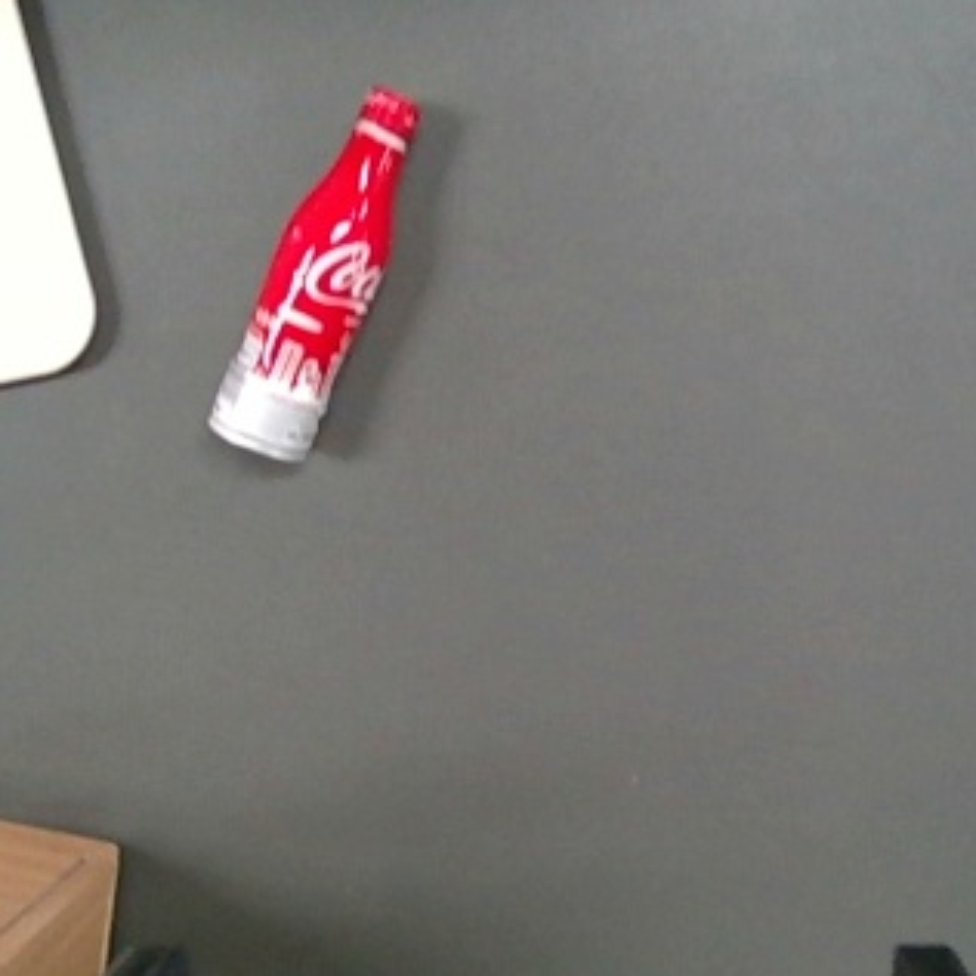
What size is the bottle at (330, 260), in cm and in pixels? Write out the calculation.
Real size ≈ 18.3 cm
Endpoints: (253, 448), (399, 94)
Apparent size = √((399 − 253)² + (448 − 94)²) = 383 px
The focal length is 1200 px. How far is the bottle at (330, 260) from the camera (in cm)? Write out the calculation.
Distance from the camera = focal length × real size / apparent size = 1200 × 18.3 / 383 = 57.3 cm
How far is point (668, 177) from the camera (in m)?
0.598
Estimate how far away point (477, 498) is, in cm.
62.5
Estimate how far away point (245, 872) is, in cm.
65.6
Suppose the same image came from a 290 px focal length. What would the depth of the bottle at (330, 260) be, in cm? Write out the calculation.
Distance from the camera = focal length × real size / apparent size = 290 × 18.3 / 383 = 13.9 cm
